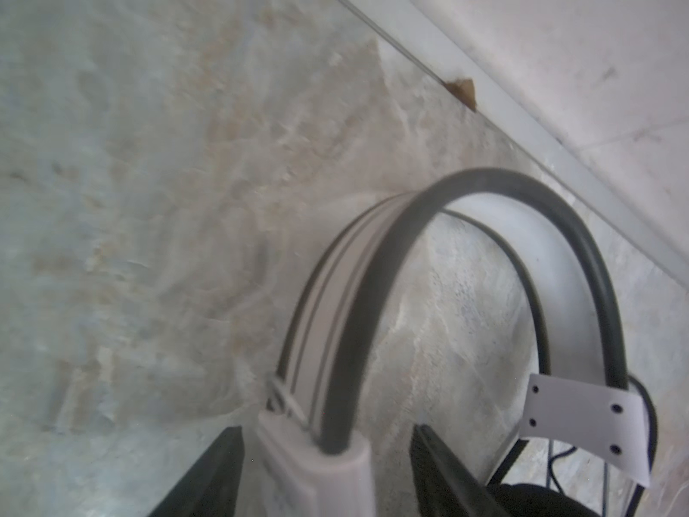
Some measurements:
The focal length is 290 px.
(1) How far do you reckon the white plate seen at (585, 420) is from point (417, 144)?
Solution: 12.6 centimeters
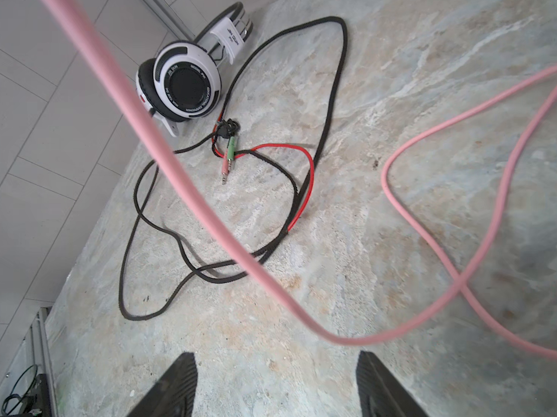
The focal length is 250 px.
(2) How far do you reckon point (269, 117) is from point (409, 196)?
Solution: 20.5 centimeters
